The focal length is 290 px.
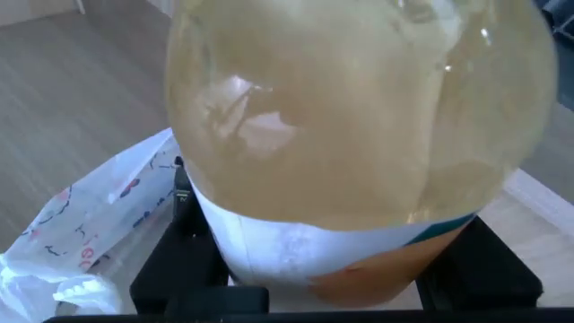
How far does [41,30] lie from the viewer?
20.49 inches

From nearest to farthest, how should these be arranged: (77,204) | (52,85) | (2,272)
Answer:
(2,272) < (77,204) < (52,85)

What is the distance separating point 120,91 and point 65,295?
35.8cm

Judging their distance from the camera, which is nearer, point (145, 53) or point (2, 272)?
point (2, 272)

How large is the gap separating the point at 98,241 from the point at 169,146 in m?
0.135

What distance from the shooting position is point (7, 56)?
46.9 centimetres

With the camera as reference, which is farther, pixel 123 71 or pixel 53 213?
pixel 123 71

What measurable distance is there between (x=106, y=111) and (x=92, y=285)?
1.016 ft

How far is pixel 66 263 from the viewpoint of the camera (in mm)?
296

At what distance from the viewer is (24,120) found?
0.417m

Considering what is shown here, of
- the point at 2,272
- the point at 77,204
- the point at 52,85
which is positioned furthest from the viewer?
the point at 52,85

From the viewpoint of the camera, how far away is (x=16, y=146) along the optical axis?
0.392 m

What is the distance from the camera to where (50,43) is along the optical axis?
50.9 centimetres

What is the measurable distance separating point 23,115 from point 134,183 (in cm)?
22.9

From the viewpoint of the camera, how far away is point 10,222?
0.341 metres

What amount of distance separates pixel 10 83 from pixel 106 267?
0.340 metres

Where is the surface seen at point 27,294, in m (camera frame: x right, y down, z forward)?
(-0.208, 0.108, 0.231)

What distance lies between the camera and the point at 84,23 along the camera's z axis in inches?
22.11

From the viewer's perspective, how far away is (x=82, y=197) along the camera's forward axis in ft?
1.032

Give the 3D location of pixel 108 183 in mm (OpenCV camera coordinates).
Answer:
(-205, 27, 332)

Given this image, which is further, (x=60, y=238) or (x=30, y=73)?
(x=30, y=73)

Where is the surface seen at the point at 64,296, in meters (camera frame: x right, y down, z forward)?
(-0.186, 0.114, 0.241)

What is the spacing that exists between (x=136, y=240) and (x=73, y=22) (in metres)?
0.469
